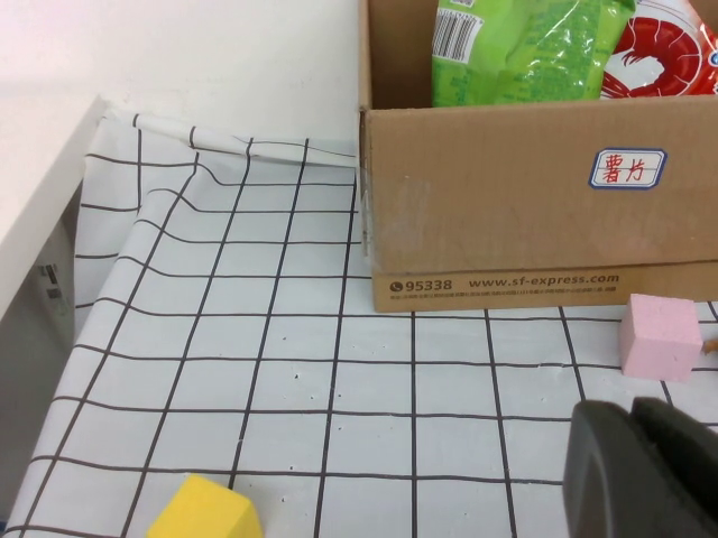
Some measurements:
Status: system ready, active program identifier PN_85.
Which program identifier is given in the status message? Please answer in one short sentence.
The active program identifier is PN_85.
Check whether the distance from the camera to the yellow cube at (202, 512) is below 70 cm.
yes
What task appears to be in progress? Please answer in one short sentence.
A robot or hand-held gripper appears to be handling or sorting objects on a table, although the exact task is not clear.
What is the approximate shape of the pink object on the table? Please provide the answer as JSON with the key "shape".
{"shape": "cube"}
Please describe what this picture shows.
The picture shows a table covered with a white cloth patterned with a black grid, on which stand an open cardboard box holding colourful packets, a yellow block and a pink block, with part of a dark gripper visible at the lower right.
